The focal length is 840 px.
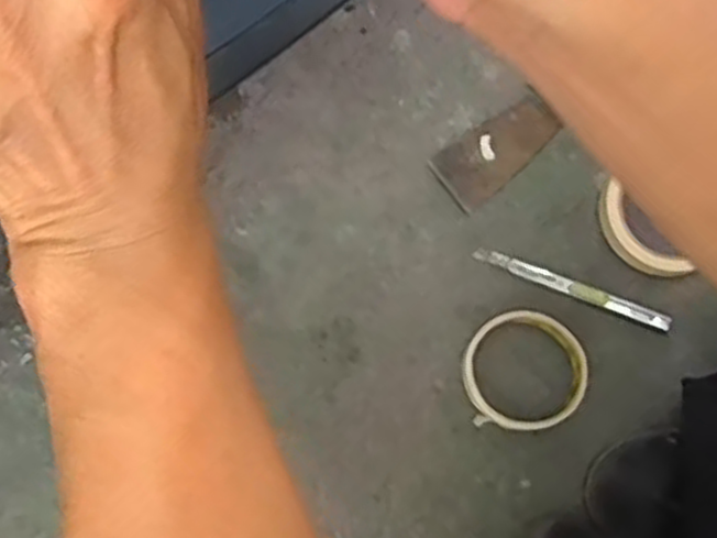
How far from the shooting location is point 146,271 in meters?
0.24

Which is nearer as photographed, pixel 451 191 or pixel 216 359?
pixel 216 359

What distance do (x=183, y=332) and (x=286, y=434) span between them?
37.2cm

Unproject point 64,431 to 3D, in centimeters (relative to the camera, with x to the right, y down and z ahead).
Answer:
(-8.5, 4.7, 24.0)

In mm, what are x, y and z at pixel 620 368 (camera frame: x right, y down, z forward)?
(193, 73, 619)

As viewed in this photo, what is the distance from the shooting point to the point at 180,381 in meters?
0.24

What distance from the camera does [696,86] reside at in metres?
0.24

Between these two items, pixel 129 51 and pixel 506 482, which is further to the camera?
pixel 506 482

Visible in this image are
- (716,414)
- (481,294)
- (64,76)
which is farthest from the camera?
(481,294)

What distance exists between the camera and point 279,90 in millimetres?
652

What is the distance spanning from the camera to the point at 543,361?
619 millimetres

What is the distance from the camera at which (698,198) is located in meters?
0.27

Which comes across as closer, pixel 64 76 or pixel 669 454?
pixel 64 76

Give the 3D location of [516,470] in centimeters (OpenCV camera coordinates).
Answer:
(11.3, 14.4, 60.0)

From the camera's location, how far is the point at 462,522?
589 millimetres

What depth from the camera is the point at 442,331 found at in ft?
2.03

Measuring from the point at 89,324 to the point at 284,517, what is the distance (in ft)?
0.27

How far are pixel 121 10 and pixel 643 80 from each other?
0.14m

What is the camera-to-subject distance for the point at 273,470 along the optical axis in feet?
0.84

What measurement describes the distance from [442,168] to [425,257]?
0.229ft

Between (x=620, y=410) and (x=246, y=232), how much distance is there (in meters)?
0.31

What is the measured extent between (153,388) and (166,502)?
0.103 feet

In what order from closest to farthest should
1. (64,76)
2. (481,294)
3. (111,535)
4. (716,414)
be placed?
(64,76) < (111,535) < (716,414) < (481,294)
